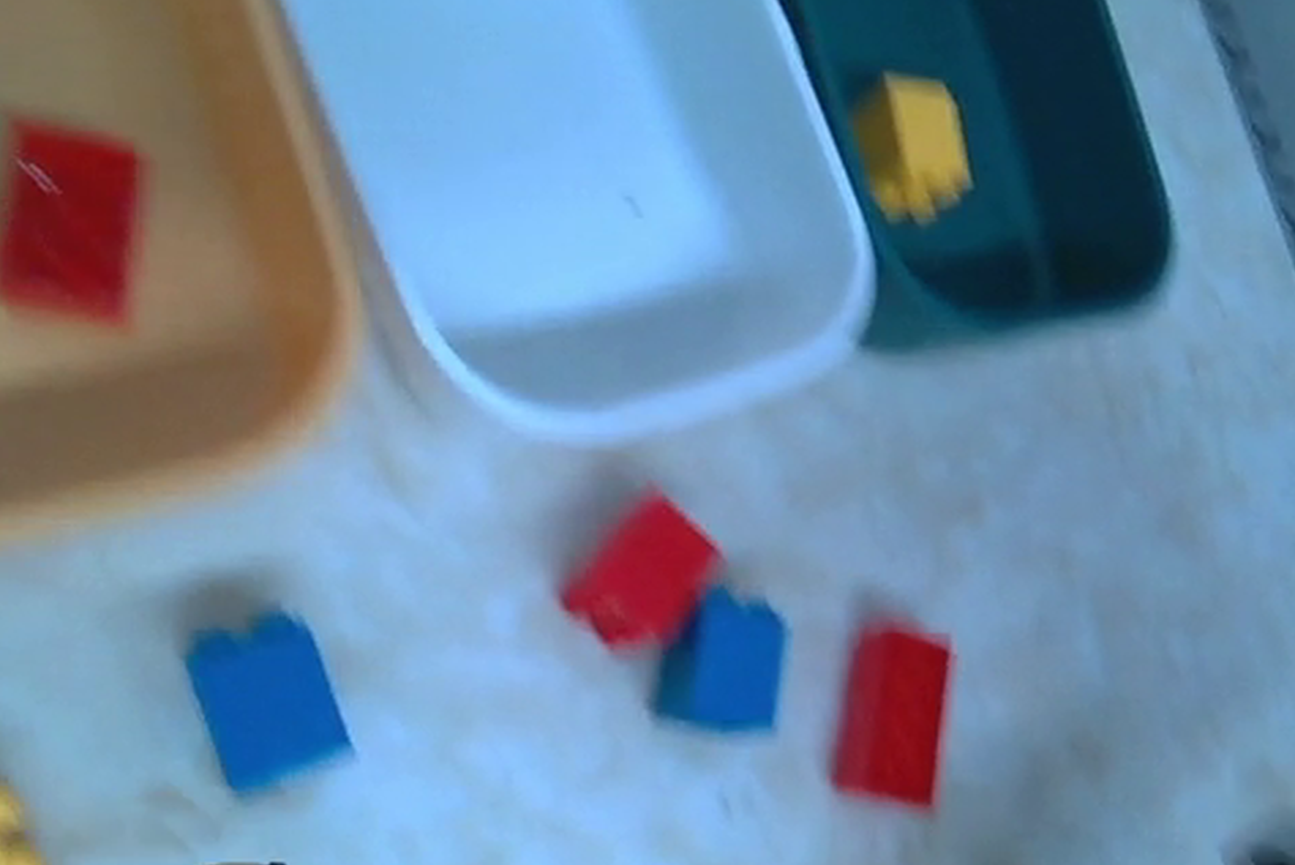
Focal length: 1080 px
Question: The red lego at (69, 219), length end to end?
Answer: 5.1 centimeters

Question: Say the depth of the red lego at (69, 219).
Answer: 28.9 centimeters

